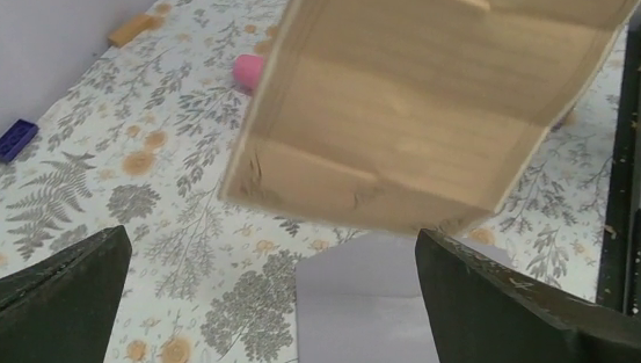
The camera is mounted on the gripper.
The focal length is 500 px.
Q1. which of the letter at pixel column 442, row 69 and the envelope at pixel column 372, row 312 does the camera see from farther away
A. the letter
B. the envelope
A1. B

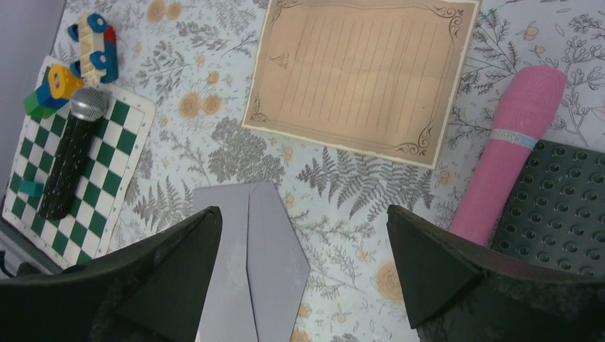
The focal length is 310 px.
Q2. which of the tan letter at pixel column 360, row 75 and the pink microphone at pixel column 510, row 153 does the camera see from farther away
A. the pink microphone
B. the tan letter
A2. B

